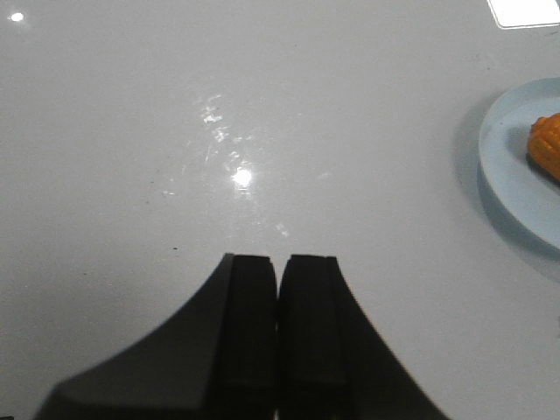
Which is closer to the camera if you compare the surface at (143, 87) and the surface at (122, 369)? surface at (122, 369)
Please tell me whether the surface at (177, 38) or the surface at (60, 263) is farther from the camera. surface at (177, 38)
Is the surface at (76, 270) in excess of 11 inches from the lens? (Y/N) Y
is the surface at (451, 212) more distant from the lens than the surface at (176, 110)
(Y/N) N
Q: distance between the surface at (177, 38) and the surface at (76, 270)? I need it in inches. 10.6
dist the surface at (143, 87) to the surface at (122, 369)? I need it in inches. 16.4
